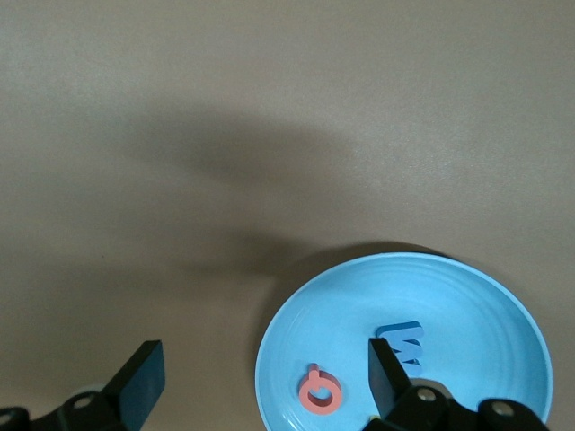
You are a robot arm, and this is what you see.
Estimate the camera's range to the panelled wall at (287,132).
not visible

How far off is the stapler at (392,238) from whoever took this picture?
no stapler visible

